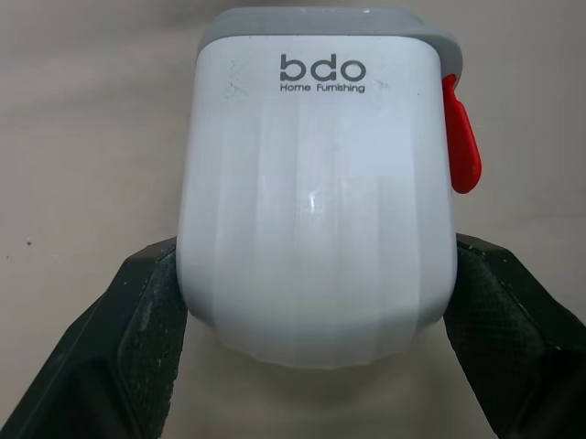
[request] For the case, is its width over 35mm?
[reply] Yes.
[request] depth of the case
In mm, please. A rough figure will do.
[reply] 72mm.
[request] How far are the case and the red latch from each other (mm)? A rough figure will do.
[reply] 46mm.
